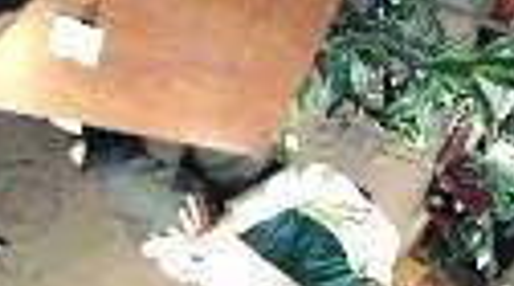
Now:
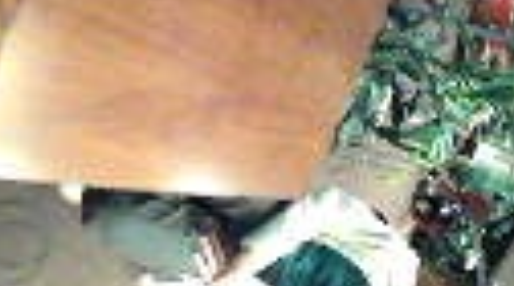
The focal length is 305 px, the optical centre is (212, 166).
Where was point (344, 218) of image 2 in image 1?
[326, 190]
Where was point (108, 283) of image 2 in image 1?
[114, 249]
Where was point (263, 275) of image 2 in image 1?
[244, 237]
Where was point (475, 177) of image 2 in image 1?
[489, 174]
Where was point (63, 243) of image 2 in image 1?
[71, 204]
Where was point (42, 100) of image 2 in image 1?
[42, 53]
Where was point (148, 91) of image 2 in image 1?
[118, 51]
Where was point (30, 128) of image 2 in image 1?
[33, 73]
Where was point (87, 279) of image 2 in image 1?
[93, 241]
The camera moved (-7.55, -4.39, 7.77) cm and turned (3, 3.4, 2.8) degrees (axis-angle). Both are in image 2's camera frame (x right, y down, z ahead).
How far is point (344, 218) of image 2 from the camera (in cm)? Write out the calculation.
Match in image 1: (326, 190)
Lens distortion: too large to triangulate
Estimated depth ≈ 81.4 cm
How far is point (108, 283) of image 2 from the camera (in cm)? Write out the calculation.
Match in image 1: (114, 249)
Lens distortion: too large to triangulate
Estimated depth ≈ 134.7 cm
